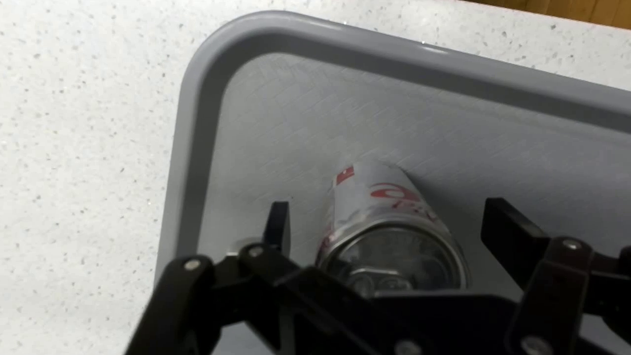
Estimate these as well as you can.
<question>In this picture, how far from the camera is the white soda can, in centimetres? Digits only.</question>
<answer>12.7</answer>
